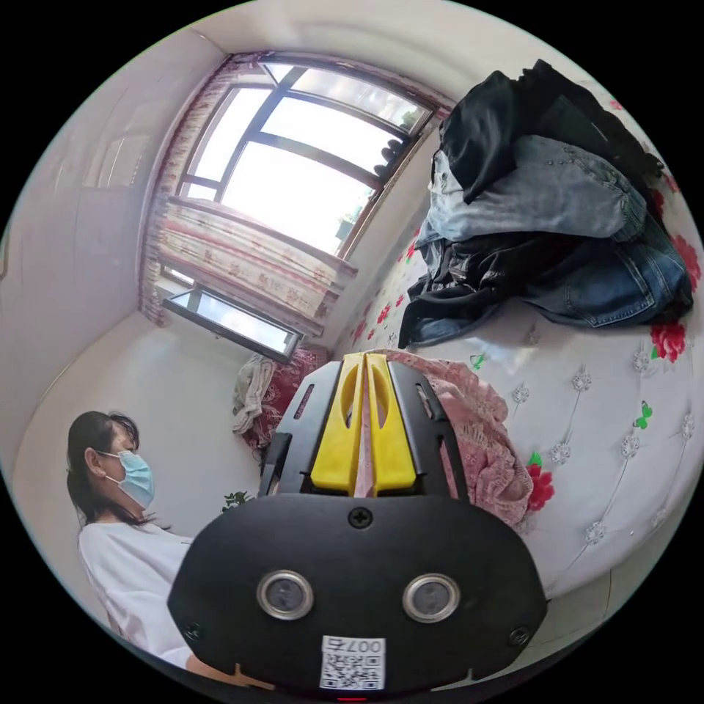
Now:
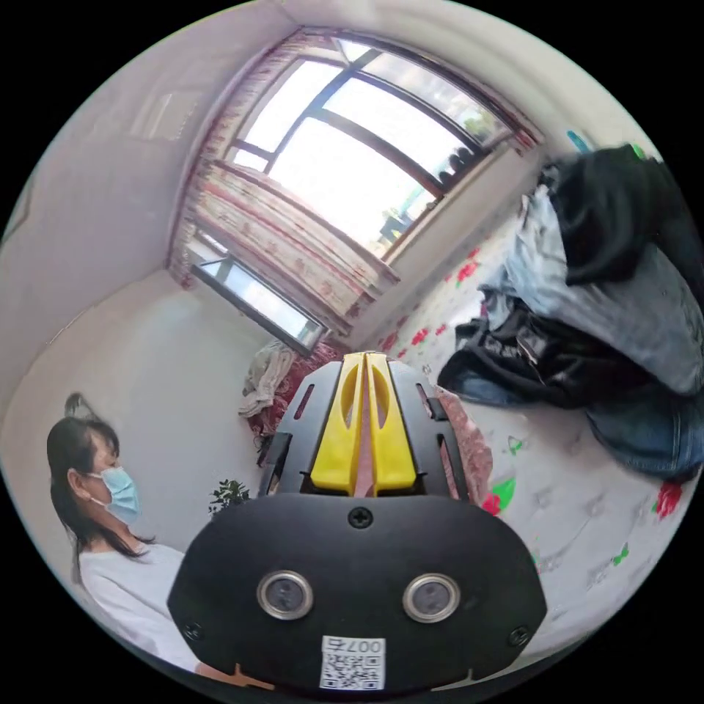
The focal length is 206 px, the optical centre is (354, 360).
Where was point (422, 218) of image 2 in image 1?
[367, 212]
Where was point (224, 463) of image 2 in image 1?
[227, 479]
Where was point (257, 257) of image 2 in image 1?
[222, 280]
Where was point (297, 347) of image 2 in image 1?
[276, 357]
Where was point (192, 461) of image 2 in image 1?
[196, 486]
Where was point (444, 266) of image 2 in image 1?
[396, 249]
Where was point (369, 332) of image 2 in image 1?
[342, 328]
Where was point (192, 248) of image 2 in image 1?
[160, 285]
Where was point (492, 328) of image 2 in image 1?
[433, 276]
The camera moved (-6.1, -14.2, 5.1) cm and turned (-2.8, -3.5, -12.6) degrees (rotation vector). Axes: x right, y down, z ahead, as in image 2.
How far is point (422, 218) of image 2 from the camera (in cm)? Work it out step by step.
In image 1: (367, 212)
Lens distortion: too large to triangulate
Estimated depth ≈ 133.2 cm
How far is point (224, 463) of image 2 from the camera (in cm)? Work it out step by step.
In image 1: (227, 479)
Lens distortion: too large to triangulate
Estimated depth ≈ 127.3 cm
